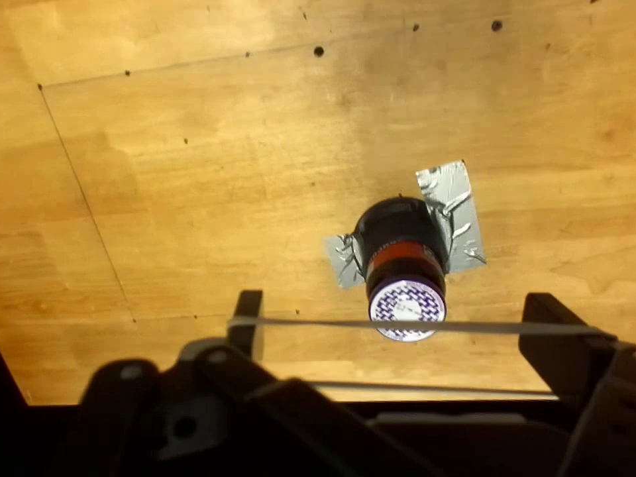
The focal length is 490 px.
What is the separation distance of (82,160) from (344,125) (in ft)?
1.006

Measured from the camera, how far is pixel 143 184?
1.840ft

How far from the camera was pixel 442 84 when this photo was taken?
47.5 cm

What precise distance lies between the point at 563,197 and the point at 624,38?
0.152m

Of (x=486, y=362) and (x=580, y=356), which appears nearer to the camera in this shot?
(x=580, y=356)

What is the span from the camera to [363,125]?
1.646 ft

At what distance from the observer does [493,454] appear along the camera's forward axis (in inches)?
3.44

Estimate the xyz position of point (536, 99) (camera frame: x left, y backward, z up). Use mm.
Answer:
(-209, -472, 133)

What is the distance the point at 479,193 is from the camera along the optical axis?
51.9cm

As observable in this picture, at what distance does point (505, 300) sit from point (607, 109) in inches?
8.85

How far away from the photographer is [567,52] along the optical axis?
1.482 feet

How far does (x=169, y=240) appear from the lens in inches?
23.30

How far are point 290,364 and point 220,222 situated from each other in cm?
21.8

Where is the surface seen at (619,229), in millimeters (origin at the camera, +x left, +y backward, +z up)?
(-315, -519, 9)

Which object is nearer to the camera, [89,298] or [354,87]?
[354,87]

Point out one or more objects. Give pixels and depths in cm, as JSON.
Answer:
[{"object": "lid", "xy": [408, 307], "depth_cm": 42.3}]

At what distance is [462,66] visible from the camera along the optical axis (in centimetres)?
46.6

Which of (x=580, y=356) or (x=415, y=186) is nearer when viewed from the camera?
(x=580, y=356)
